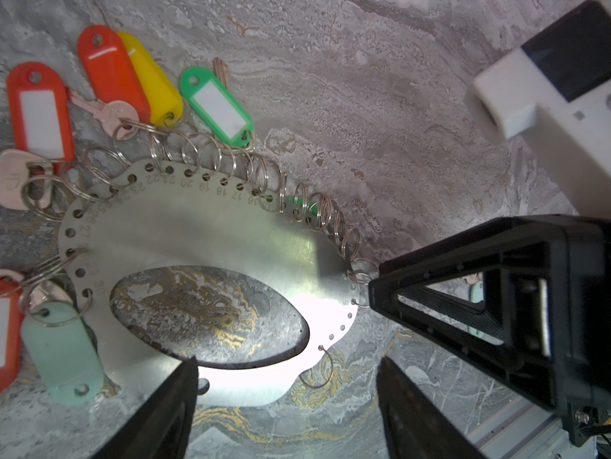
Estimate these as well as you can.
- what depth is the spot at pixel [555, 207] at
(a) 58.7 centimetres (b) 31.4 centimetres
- (b) 31.4 centimetres
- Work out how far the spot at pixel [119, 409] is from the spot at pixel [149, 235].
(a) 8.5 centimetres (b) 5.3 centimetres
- (a) 8.5 centimetres
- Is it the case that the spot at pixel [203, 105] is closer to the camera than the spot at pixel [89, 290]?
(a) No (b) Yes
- (a) No
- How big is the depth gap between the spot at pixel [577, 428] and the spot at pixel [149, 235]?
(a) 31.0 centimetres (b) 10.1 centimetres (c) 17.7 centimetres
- (c) 17.7 centimetres
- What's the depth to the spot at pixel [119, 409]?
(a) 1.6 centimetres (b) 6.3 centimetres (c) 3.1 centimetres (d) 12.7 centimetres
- (d) 12.7 centimetres
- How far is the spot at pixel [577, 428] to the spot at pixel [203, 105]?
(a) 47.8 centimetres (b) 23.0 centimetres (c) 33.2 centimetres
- (a) 47.8 centimetres
